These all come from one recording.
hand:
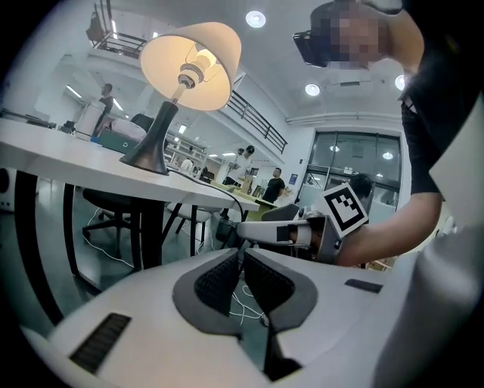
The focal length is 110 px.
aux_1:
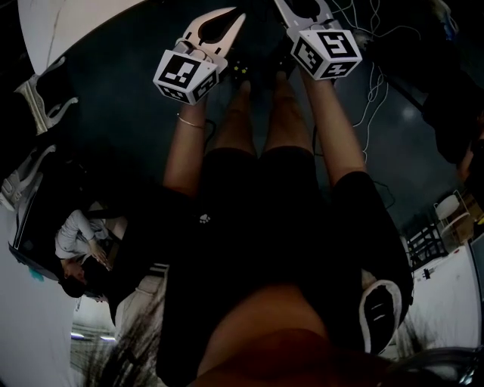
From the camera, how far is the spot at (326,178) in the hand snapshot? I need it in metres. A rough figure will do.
3.7 meters
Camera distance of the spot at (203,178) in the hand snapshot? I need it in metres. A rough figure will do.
3.1 meters
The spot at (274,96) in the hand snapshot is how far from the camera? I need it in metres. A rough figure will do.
3.8 meters
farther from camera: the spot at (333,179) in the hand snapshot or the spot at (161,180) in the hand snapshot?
The spot at (333,179) in the hand snapshot
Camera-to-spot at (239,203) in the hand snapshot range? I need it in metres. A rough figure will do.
0.2 meters
